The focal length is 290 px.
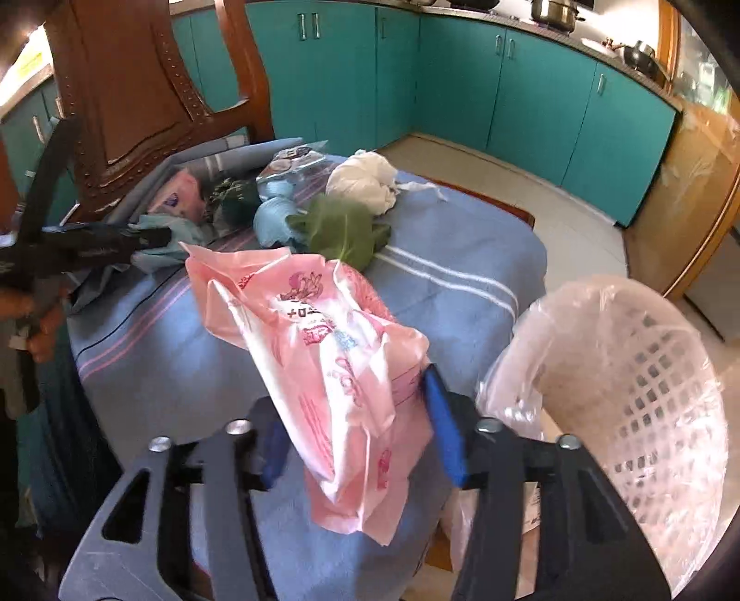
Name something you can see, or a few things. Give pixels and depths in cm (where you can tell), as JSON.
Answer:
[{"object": "white wad", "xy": [365, 180], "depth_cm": 24.1}, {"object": "carved wooden chair", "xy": [138, 93]}, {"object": "pale blue wad", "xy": [273, 222], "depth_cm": 22.3}, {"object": "white lattice basket", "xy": [648, 393]}, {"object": "green leaf", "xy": [342, 230], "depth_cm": 20.0}, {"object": "pink printed plastic bag", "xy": [323, 333], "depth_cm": 10.8}]

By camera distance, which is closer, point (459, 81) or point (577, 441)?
point (577, 441)

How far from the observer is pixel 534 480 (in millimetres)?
61

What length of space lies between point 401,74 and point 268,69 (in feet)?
2.455

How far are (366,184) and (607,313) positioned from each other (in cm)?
22.7

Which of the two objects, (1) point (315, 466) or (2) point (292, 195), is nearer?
(1) point (315, 466)

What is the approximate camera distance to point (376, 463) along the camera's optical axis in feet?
0.287

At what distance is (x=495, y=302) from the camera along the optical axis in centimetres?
18.7

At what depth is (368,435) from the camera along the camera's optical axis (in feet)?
0.277

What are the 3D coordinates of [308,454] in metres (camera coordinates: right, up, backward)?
(-0.018, -0.049, -0.081)

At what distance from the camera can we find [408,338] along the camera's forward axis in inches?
4.47

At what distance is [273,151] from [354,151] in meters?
0.890

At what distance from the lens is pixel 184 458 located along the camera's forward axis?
6.2cm

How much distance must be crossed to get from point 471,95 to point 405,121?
38.3 centimetres

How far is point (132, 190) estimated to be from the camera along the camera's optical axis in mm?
226

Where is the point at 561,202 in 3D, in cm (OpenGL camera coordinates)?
(95.1, 47.6, -108.2)

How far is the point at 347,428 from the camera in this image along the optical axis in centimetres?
8.3
